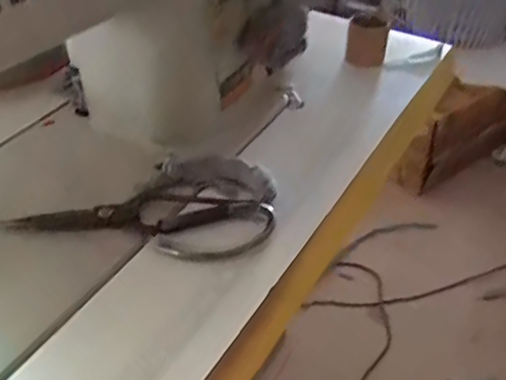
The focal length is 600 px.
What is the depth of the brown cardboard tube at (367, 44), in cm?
64.1
